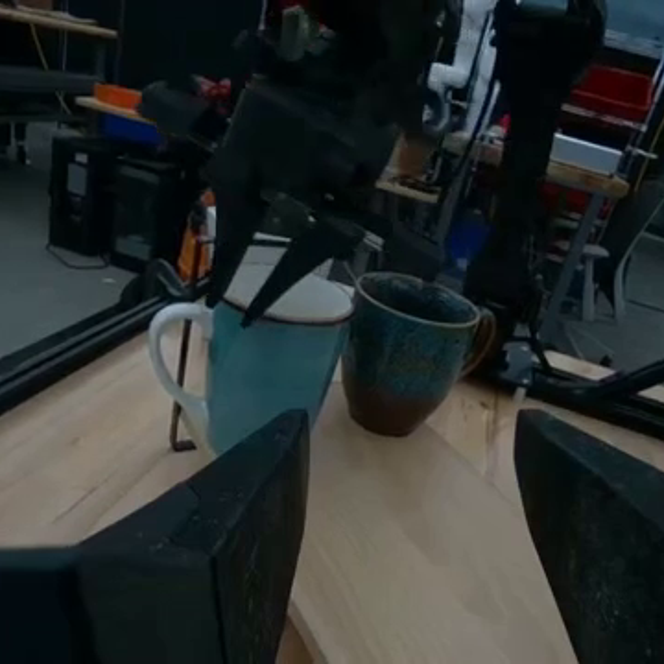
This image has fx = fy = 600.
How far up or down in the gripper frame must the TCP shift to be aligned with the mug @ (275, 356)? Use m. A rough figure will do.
It's 0.09 meters down in the gripper's frame.
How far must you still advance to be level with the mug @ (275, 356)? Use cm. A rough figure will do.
Approx. 26 centimeters.
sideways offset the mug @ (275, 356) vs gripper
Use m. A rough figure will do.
Probably 0.07 meters to the left.
